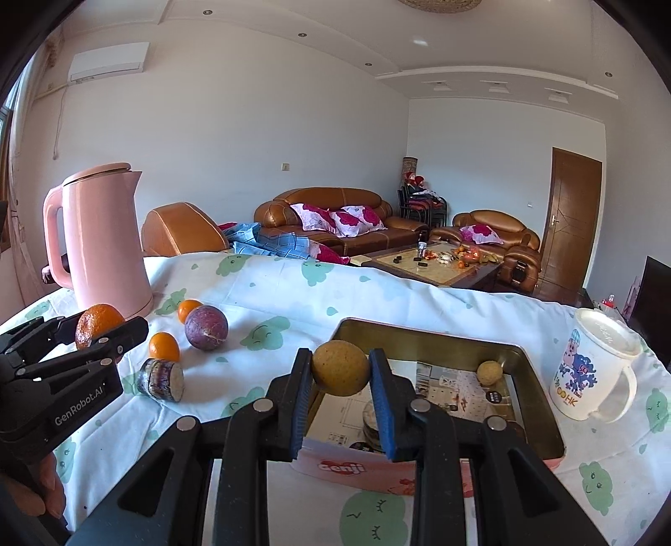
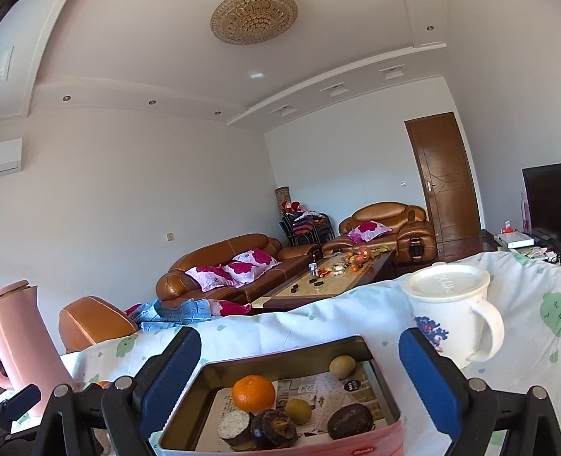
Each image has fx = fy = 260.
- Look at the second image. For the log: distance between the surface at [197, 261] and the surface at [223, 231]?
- 87.2 cm
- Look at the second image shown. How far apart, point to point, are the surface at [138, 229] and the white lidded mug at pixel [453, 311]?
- 294.2 cm
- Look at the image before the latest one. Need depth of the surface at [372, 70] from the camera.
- 281.5 cm
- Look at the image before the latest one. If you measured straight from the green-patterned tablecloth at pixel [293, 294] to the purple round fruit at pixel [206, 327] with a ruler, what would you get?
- 12.4 cm
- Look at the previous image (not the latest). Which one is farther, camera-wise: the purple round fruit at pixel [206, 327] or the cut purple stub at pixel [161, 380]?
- The purple round fruit
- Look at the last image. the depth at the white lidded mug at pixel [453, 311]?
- 18.2 cm
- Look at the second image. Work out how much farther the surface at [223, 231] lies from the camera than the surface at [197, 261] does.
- 79.1 cm
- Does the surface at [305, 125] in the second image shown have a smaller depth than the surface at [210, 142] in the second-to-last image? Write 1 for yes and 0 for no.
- 0
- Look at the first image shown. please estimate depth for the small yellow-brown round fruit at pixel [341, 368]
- 10.7 cm
